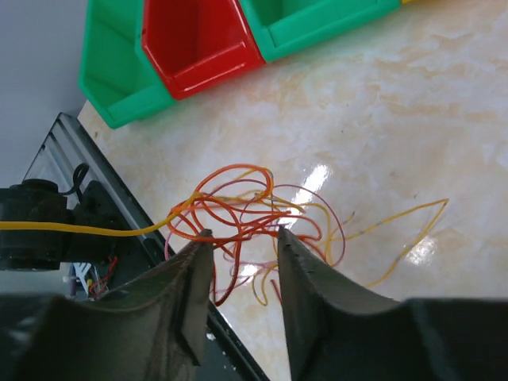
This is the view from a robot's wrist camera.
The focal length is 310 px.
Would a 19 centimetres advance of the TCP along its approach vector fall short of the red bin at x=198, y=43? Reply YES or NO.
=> YES.
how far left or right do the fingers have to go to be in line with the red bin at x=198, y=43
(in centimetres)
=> 6.5 centimetres to the left.
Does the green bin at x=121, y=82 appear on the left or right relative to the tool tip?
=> Left.
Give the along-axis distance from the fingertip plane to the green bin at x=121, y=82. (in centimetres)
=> Around 31.2 centimetres.
